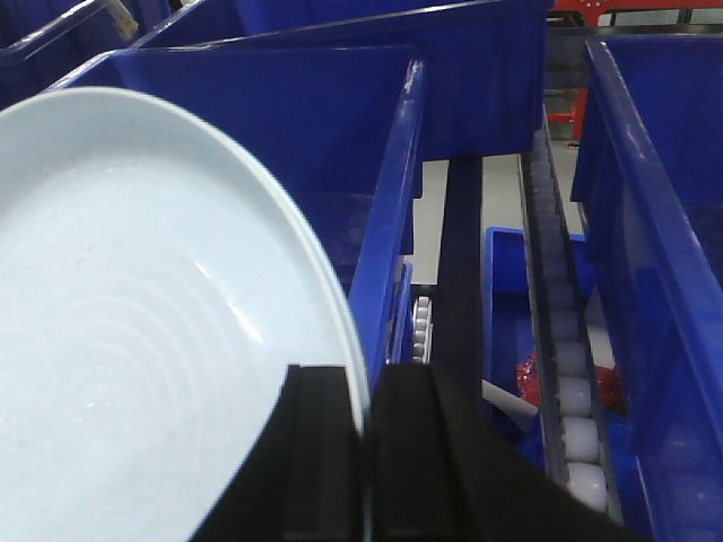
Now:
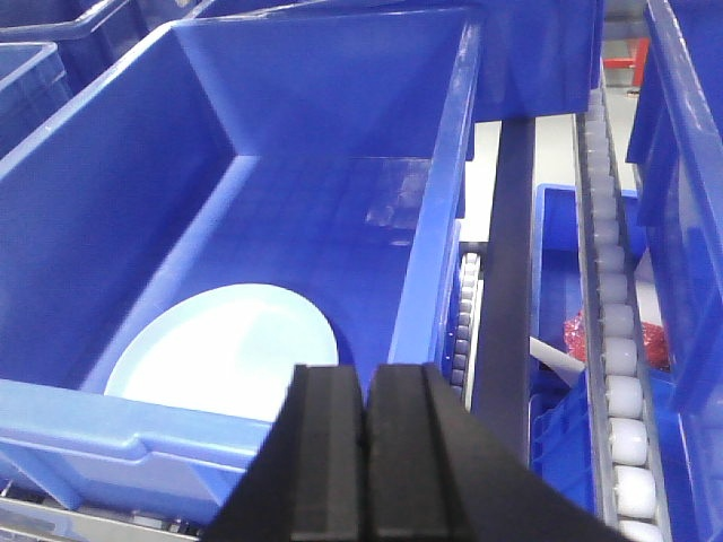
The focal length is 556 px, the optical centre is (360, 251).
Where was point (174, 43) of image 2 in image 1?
[113, 70]
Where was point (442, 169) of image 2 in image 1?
[387, 195]
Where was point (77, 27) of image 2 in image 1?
[9, 54]
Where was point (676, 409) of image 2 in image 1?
[633, 451]
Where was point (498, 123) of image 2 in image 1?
[445, 165]
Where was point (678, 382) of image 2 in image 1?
[634, 421]
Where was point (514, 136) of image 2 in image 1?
[462, 173]
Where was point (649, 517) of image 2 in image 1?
out of view
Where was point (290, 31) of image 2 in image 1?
[235, 63]
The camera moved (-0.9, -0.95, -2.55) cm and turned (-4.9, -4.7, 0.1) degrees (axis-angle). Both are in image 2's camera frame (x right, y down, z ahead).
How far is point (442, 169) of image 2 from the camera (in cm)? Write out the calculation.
Match in image 1: (387, 195)
Lens distortion: small
Without the rotation = (387, 195) rotated by (4.9, 4.7, -0.1) degrees = (434, 146)
Disparity in y = 146 - 169 = -23 px
Pixels from centre = 146 - 251 = -105 px
Depth = (focal length × move down - pixels from centre × move ahead) / disparity = (556 × (-0.95) - (-105) × (-2.55)) / (-23) = (-528.2 - 267.75) / (-23) = -795.95 / (-23) = 34.6 cm
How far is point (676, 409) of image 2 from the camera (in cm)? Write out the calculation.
Match in image 1: (633, 451)
Lens distortion: small
Without the rotation = (633, 451) rotated by (4.9, 4.7, -0.1) degrees = (684, 406)
Disparity in x = 684 - 676 = 8 px, too small to triangulate
Depth ≈ 37.4 cm
